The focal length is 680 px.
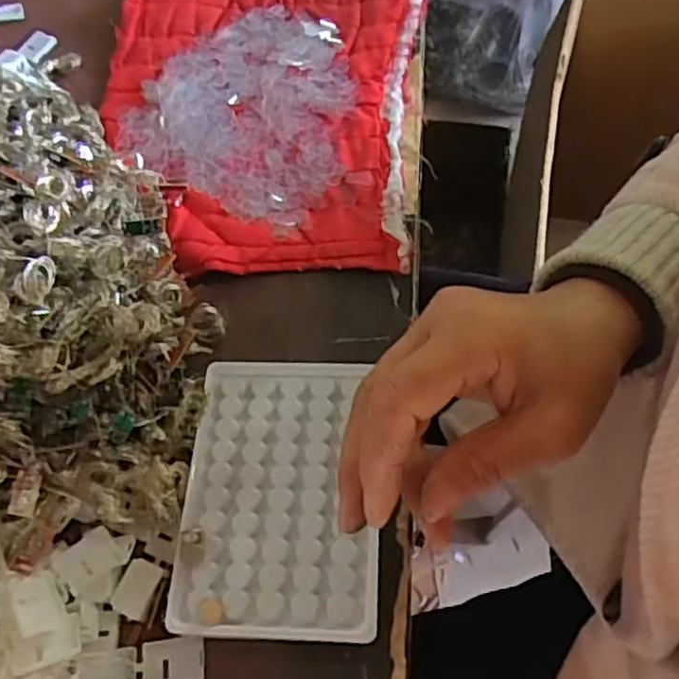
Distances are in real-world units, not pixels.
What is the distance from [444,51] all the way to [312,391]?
1286mm

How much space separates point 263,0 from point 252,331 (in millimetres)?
295

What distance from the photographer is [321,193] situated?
0.435 m

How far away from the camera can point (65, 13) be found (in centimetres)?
55.4

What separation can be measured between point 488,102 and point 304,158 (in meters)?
1.017

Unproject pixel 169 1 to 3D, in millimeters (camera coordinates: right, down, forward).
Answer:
(-130, -259, 512)

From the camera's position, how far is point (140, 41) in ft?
1.670

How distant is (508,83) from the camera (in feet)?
4.244

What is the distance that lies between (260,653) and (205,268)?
21.0 centimetres

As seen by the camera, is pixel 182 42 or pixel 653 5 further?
pixel 653 5

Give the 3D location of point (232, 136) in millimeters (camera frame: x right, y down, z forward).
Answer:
(-73, -138, 458)

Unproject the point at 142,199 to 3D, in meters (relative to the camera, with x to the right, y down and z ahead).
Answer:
(-0.124, -0.089, 0.431)

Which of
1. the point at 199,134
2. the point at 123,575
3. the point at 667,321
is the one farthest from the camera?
the point at 199,134

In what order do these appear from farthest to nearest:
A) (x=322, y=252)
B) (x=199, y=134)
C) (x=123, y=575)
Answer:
(x=199, y=134)
(x=322, y=252)
(x=123, y=575)

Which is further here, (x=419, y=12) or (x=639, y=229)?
(x=419, y=12)

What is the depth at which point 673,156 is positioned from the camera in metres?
0.348

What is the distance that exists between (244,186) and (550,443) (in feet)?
0.894

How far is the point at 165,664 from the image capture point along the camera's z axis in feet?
1.080

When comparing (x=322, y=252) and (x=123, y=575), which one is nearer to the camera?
(x=123, y=575)

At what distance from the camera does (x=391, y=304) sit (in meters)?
0.403

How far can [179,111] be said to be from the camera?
0.467 m

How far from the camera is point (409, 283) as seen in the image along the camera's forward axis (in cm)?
40.5

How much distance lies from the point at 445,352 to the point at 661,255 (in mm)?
126
